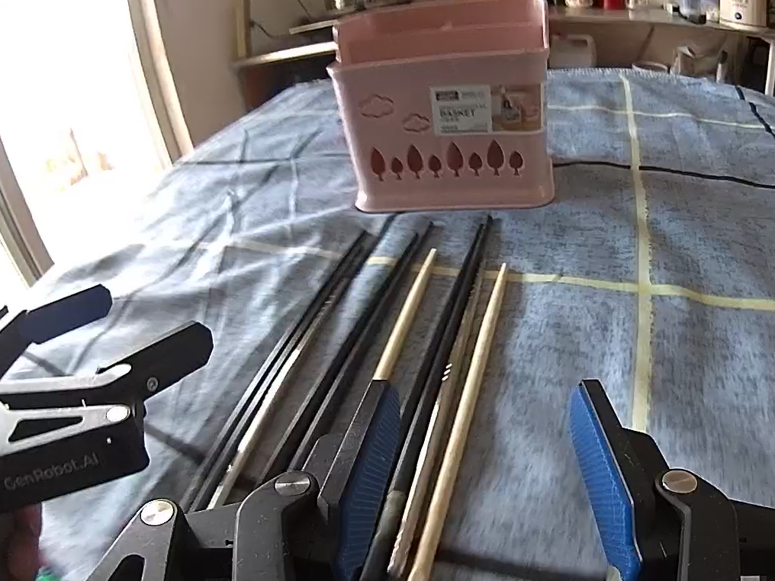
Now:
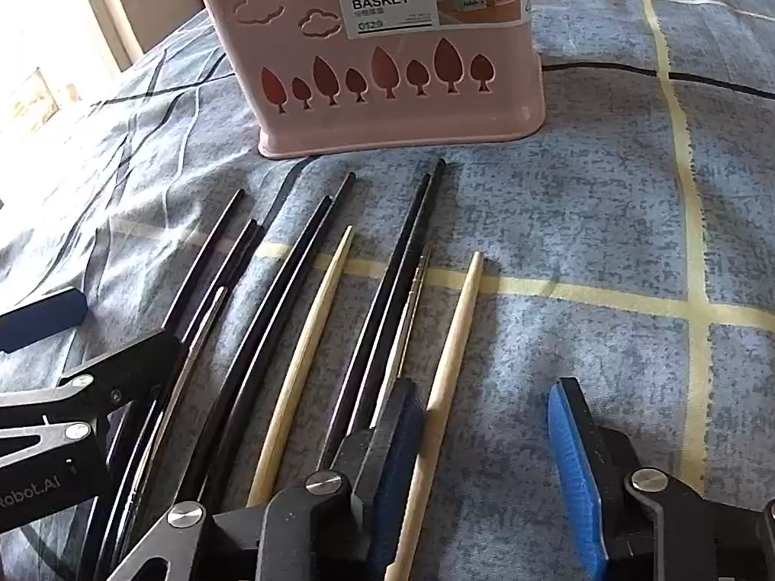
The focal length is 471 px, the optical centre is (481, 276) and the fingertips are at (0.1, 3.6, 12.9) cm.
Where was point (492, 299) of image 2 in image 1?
[521, 284]
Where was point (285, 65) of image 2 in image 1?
[389, 148]
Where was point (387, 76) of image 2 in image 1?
[456, 162]
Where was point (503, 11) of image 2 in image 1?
[531, 124]
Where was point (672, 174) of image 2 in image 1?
[633, 223]
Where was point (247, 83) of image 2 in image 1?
[359, 158]
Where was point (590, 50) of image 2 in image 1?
[585, 153]
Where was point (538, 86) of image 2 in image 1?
[550, 175]
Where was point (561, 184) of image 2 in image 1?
[564, 230]
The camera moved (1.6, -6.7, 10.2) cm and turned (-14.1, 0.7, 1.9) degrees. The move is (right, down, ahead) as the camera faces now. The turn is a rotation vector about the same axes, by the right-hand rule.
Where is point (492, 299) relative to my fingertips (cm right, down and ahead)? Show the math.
Match in image 1: (521, 284)
Lens distortion: small
Corrected for the turn = (521, 284) rotated by (14.1, -0.7, -1.9) degrees = (514, 165)
Parallax in y = 165 - 299 = -134 px
Pixels from centre = 165 - 276 = -111 px
Depth = (focal length · move down - pixels from centre · move ahead) / parallax = (471 · (-6.7) - (-111) · 10.2) / (-134) = (-3155.7 - (-1132.2)) / (-134) = -2023.5 / (-134) = 15.1 cm
Right of the camera = (x - centre x) · depth / focal length = (492 - 481) · 15.1 / 471 = 0.4 cm
Down from the camera = (y - centre y) · depth / focal length = (299 - 276) · 15.1 / 471 = 0.7 cm
From the fingertips = (right, down, depth) - fingertips = (0.4, 0.7, 15.1) - (0.1, 3.6, 12.9) = (0.3, -2.9, 2.2) cm
Between the fingers? no
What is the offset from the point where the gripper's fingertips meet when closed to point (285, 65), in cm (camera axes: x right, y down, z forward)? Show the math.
Match in image 1: (389, 148)
Lens distortion: too large to triangulate
Estimated depth ≈ 18.2 cm
Right of the camera ≈ -8.8 cm
Down from the camera ≈ -9.4 cm
From the fingertips = (right, down, depth) - fingertips = (-8.8, -9.4, 18.2) - (0.1, 3.6, 12.9) = (-8.9, -13.0, 5.3) cm
Between the fingers? no
